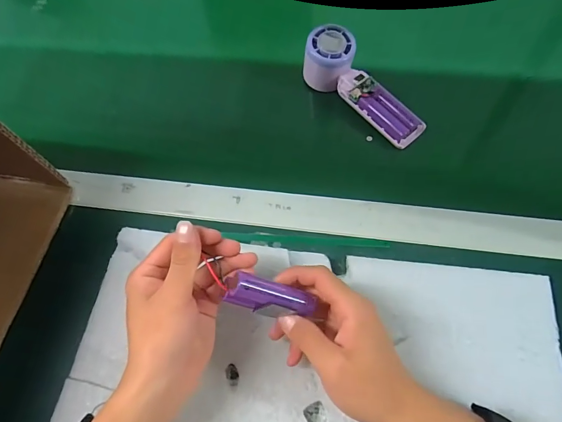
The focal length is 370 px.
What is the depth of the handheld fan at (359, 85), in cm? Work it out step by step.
Edges: (309, 33), (404, 149)
True size ≈ 17.4 cm
Size in the image = √((404 - 309)² + (149 - 33)²) = 150 px
Distance from the camera = focal length × true size / size in the image = 370 × 17.4 / 150 = 42.9 cm
